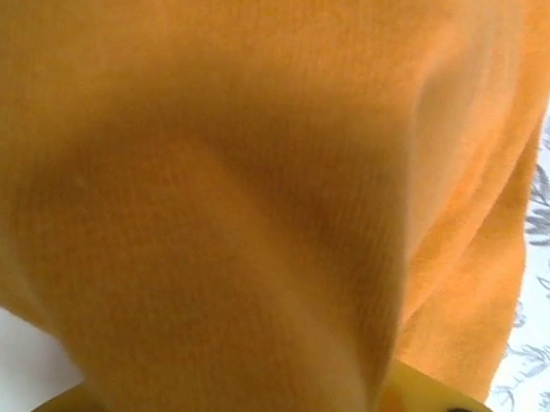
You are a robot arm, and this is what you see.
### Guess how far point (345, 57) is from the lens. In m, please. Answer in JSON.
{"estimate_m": 0.066}

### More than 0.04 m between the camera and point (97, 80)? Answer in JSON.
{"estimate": true}

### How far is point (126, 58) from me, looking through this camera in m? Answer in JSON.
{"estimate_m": 0.063}

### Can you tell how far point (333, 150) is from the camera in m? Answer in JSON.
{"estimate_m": 0.067}

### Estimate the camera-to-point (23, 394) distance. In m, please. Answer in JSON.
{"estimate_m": 0.177}

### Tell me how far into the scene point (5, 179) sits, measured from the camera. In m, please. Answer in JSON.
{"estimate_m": 0.060}

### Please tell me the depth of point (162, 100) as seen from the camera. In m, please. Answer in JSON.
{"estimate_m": 0.064}

